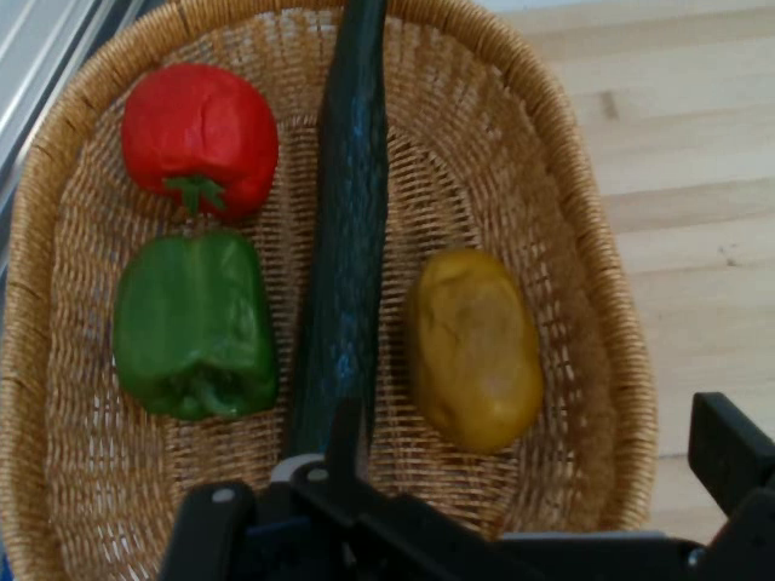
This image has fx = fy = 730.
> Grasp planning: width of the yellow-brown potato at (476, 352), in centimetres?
~5.8 centimetres
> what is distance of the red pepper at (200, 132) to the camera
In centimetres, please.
~35.8 centimetres
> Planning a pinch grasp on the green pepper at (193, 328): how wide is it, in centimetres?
~6.5 centimetres
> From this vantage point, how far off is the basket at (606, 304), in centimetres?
~30.8 centimetres
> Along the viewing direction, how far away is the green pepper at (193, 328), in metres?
~0.314 metres
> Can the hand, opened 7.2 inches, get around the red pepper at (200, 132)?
yes
